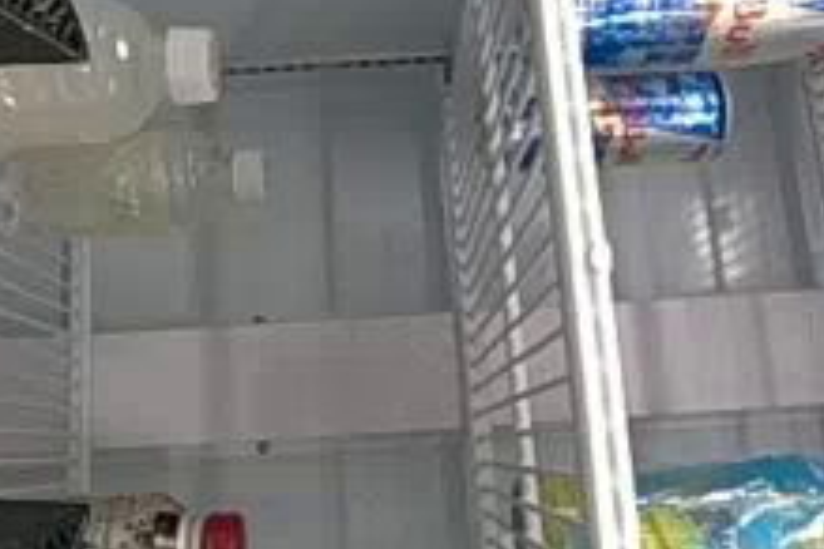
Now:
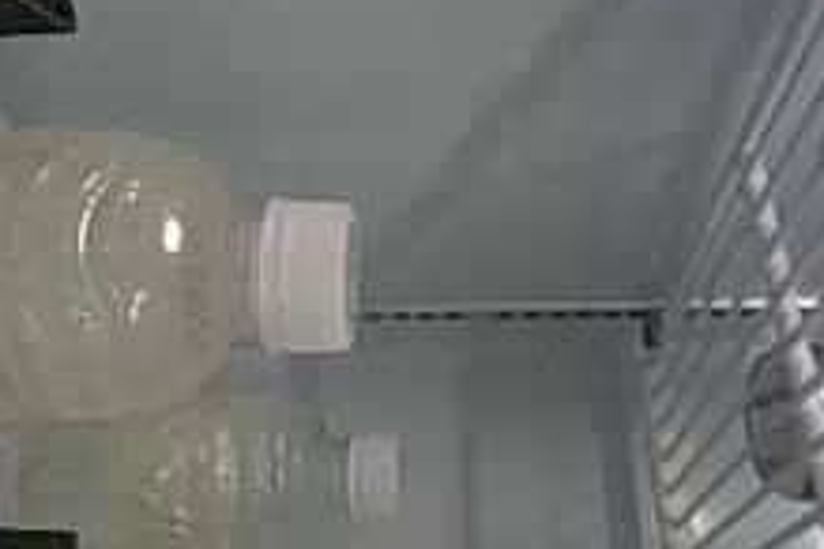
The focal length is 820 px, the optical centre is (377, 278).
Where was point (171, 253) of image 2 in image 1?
[124, 60]
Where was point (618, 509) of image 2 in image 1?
[428, 195]
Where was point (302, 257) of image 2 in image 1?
[188, 59]
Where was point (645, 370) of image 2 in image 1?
[444, 100]
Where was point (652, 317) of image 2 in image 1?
[448, 62]
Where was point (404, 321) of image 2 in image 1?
[273, 72]
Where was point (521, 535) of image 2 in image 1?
[362, 217]
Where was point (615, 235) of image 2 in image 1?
[411, 5]
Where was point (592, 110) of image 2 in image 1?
out of view
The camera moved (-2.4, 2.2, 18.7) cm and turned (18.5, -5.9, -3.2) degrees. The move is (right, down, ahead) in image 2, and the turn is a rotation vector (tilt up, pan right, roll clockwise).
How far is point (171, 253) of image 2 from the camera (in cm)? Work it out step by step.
Same point in image 1: (124, 60)
Lens distortion: small
Without the rotation = (124, 60) rotated by (-18.5, 5.9, 3.2) degrees = (226, 321)
Shift in y = 321 - 253 = 68 px
Pixels from centre = 321 - 278 = 43 px
Depth = (focal length · move down - pixels from centre · move ahead) / shift = (820 · 2.2 - 43 · 18.7) / 68 = (1804 - 804.1) / 68 = 999.9 / 68 = 14.7 cm
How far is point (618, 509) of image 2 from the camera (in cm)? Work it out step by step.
Same point in image 1: (428, 195)
Lens distortion: small
Without the rotation = (428, 195) rotated by (-18.5, 5.9, 3.2) degrees = (513, 469)
Shift in x = 513 - 618 = -105 px
Pixels from centre = 513 - 377 = 136 px
Depth = (focal length · move right - pixels from centre · move ahead) / shift = (820 · (-2.4) - 136 · 18.7) / (-105) = (-1968 - 2543.2) / (-105) = -4511.2 / (-105) = 43.0 cm
